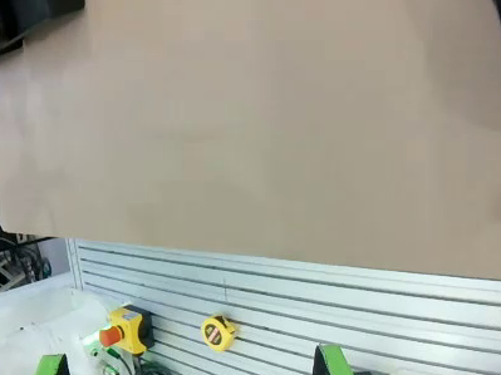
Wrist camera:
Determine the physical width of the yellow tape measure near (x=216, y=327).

59 mm.

